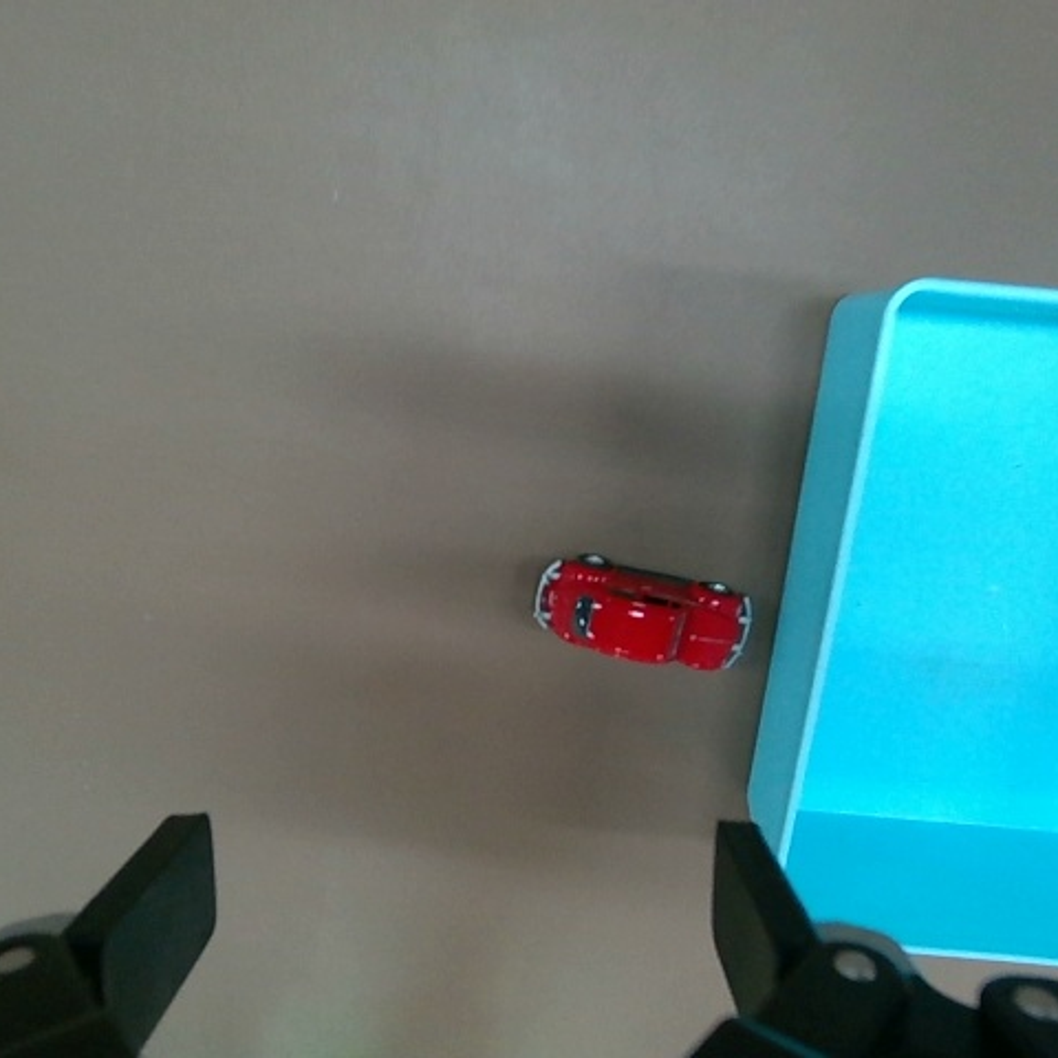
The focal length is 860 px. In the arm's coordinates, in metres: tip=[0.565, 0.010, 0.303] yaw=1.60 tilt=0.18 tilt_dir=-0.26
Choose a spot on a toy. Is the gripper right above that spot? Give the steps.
Toy: pixel (622, 611)
Spot straight below the gripper: (530, 480)
Error right in the image ≈ 0.048 m
Error up in the image ≈ -0.062 m
Image right, in the arm's axes = (cos(yaw), sin(yaw)) = (cos(1.60), sin(1.60)) = (-0.029, 1.000)
Image up, in the arm's axes = (-sin(yaw), cos(yaw)) = (-1.000, -0.029)
Move = error right × image right + error up × image up = 0.048 × (-0.029, 1.000) + (-0.062) × (-1.000, -0.029) = (0.061, 0.050) m
Goal = tip + move = (0.565, 0.010) + (0.061, 0.050) = (0.626, 0.060) m
Length of the move = √(0.061² + 0.050²) = 0.079 m
Lined up (within 0.02 m)? 0.079 ≥ 0.02, so no
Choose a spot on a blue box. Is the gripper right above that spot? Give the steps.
Blue box: pixel (990, 765)
Spot straight below the gripper: (530, 480)
Error right in the image ≈ 0.269 m
Error up in the image ≈ -0.171 m
Image right, in the arm's axes = (cos(yaw), sin(yaw)) = (cos(1.60), sin(1.60)) = (-0.029, 1.000)
Image up, in the arm's axes = (-sin(yaw), cos(yaw)) = (-1.000, -0.029)
Move = error right × image right + error up × image up = 0.269 × (-0.029, 1.000) + (-0.171) × (-1.000, -0.029) = (0.163, 0.274) m
Goal = tip + move = (0.565, 0.010) + (0.163, 0.274) = (0.728, 0.284) m
Length of the move = √(0.163² + 0.274²) = 0.319 m
Lined up (within 0.02 m)? 0.319 ≥ 0.02, so no
